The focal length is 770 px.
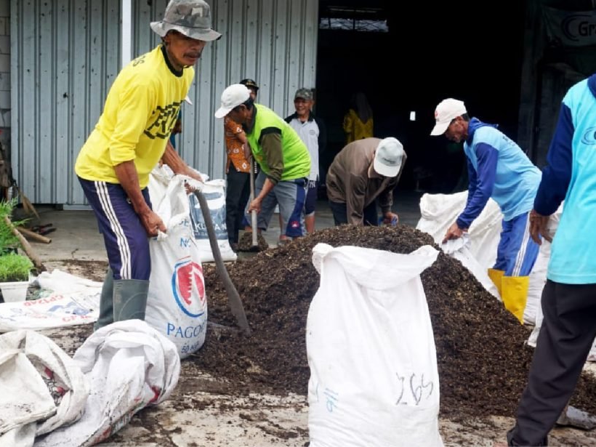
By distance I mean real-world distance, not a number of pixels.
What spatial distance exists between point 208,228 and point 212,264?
2.25m

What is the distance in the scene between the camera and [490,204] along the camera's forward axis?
5.83 m

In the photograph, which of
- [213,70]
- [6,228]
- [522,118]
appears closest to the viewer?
[6,228]

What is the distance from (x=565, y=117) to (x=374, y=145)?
303 cm

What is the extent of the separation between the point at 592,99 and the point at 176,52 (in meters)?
1.77

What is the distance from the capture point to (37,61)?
29.0 feet

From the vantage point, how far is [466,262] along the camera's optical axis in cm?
536

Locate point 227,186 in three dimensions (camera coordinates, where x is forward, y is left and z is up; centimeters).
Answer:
(745, 68, 36)

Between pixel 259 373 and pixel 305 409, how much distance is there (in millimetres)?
504

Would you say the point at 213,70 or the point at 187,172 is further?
the point at 213,70

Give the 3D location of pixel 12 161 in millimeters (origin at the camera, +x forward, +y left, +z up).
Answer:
(8924, 3338, 723)

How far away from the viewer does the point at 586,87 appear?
2752 mm

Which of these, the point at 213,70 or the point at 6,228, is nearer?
the point at 6,228

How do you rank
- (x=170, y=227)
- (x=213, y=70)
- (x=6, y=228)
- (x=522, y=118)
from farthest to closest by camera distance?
(x=522, y=118) → (x=213, y=70) → (x=6, y=228) → (x=170, y=227)

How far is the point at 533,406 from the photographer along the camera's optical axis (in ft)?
9.15

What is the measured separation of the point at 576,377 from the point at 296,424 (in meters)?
1.14

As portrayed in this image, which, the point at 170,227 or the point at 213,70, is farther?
the point at 213,70

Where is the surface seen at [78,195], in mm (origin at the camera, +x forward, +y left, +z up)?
(9134, 2617, 339)

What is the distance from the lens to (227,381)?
3.73m

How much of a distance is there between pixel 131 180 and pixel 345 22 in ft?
46.5

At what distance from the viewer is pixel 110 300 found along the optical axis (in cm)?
386

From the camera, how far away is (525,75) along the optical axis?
12.0 metres

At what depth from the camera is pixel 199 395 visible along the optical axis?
349 cm
